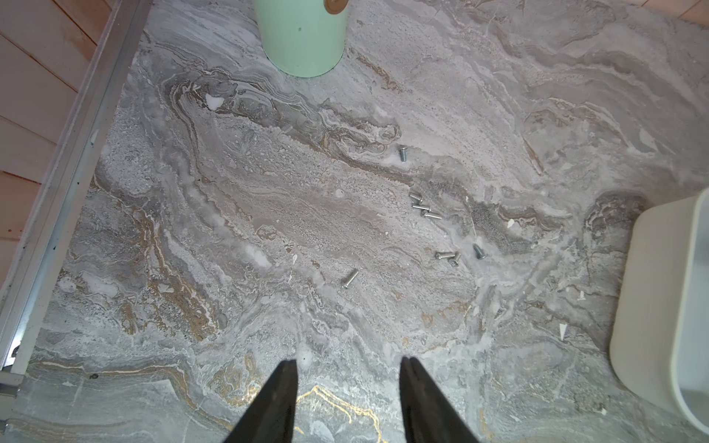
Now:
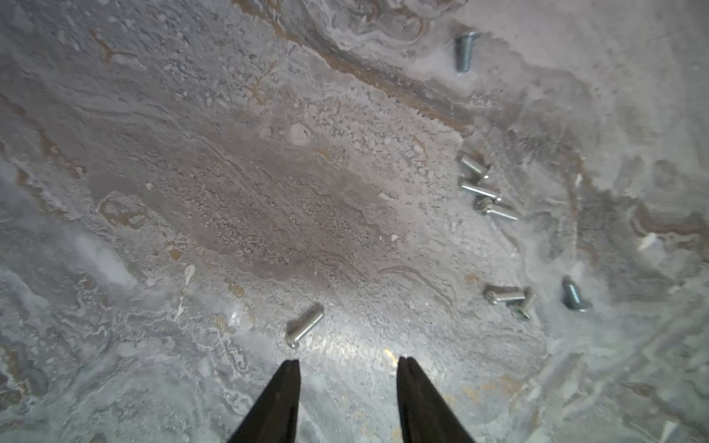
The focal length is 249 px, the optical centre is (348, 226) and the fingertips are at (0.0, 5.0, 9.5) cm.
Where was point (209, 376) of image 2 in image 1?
[304, 312]
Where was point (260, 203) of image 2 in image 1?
[325, 223]
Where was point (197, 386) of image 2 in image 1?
[299, 318]
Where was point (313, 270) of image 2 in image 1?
[351, 252]
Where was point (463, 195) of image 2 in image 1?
[415, 211]
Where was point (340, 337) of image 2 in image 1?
[367, 285]
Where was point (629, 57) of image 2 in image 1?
[473, 147]
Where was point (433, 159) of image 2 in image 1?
[398, 197]
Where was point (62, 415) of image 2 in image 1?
[232, 340]
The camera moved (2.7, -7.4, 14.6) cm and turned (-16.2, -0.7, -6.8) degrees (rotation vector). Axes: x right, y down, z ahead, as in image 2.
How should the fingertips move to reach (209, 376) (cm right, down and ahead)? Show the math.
Same point in image 1: (304, 312)
Lens distortion: small
Corrected for the turn = (304, 312) rotated by (16.2, 0.7, 6.8) degrees = (304, 233)
Shift in y = 233 - 376 = -143 px
Pixels from centre = 233 - 226 = 7 px
Depth = (focal length * move down - pixels from centre * move ahead) / shift = (249 * (-7.4) - 7 * 14.6) / (-143) = (-1842.6 - 102.2) / (-143) = -1944.8 / (-143) = 13.6 cm
Right of the camera: about -7.6 cm
Down from the camera: about 7.7 cm
Offset = (right, down, depth) - fingertips = (-7.6, 7.7, 13.6) - (0.0, 5.0, 9.5) = (-7.6, 2.7, 4.1) cm
Between the fingers? no
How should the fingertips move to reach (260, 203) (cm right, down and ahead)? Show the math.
Same point in image 1: (325, 223)
Lens distortion: small
Corrected for the turn = (325, 223) rotated by (16.2, 0.7, 6.8) degrees = (332, 148)
Shift in x = 332 - 260 = 72 px
Pixels from centre = 332 - 348 = -16 px
Depth = (focal length * move right - pixels from centre * move ahead) / shift = (249 * 2.7 - (-16) * 14.6) / 72 = (672.3 - (-233.6)) / 72 = 905.9 / 72 = 12.6 cm
Right of the camera = (x - centre x) * depth / focal length = (260 - 348) * 12.6 / 249 = -4.5 cm
Down from the camera = (y - centre y) * depth / focal length = (203 - 226) * 12.6 / 249 = -1.2 cm
Offset = (right, down, depth) - fingertips = (-4.5, -1.2, 12.6) - (0.0, 5.0, 9.5) = (-4.5, -6.2, 3.1) cm
Between the fingers? no
